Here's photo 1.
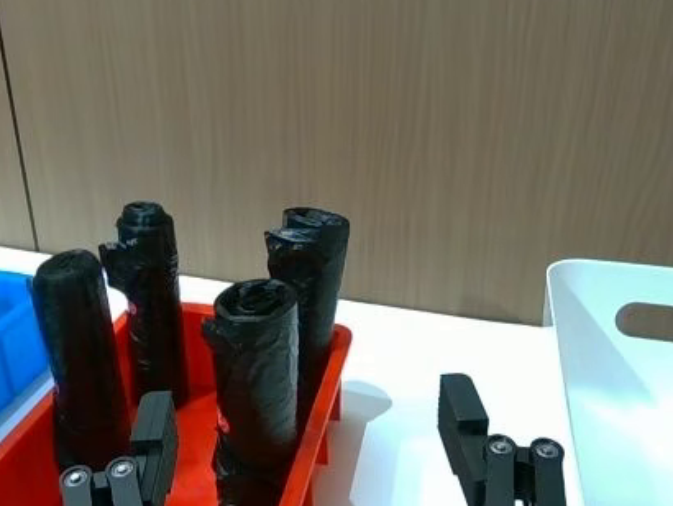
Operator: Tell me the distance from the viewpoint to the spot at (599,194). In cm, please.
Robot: 55.9
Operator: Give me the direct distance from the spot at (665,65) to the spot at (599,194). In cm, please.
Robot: 11.5
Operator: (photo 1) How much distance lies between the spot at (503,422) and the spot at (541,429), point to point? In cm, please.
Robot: 2.7
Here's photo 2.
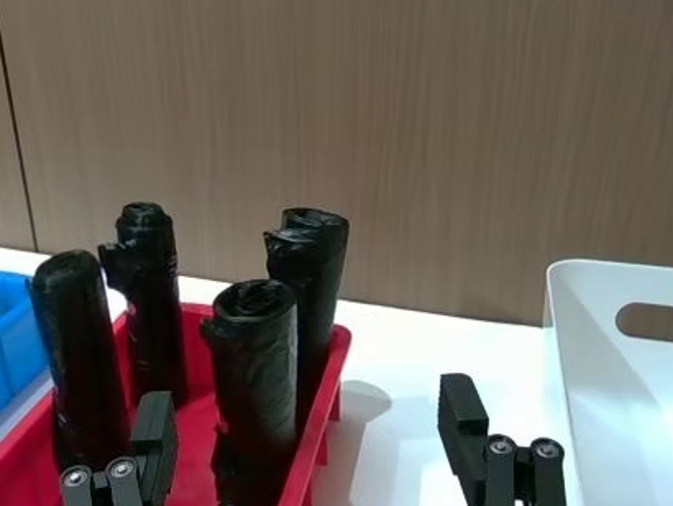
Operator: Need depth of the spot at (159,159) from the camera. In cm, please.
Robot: 64.4
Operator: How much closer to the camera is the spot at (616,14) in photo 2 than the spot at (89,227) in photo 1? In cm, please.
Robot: 21.0
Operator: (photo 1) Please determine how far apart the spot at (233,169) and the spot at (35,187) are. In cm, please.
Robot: 24.4
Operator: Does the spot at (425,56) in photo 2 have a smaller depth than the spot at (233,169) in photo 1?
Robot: Yes
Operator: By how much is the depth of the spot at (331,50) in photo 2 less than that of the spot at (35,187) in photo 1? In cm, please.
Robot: 13.9
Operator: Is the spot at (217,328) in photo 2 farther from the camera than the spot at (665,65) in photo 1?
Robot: No
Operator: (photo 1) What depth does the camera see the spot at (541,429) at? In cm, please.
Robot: 49.7
